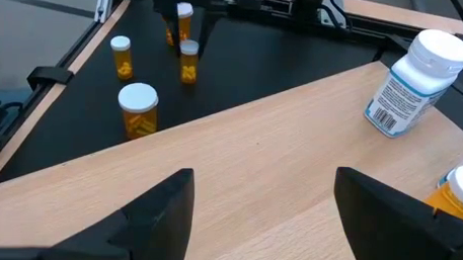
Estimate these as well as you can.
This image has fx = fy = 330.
direction to move the small round white bottle cap at x=137, y=95 to reach the white-capped bottle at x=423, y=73, left or right: right
Pushing the small round white bottle cap at x=137, y=95 to the white-capped bottle moves it, in depth from the camera, closer
